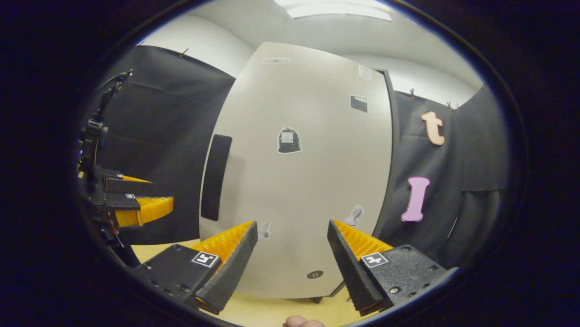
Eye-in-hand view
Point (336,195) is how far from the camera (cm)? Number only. 26.5
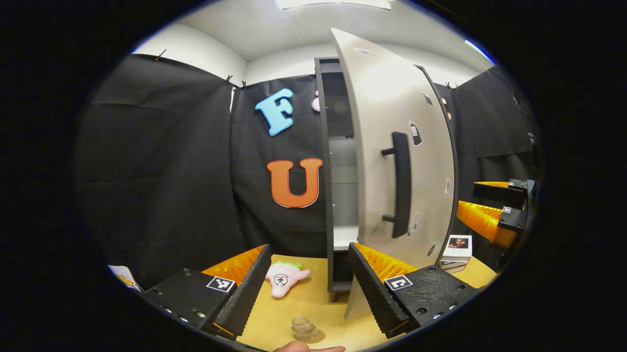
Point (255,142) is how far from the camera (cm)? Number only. 88.2
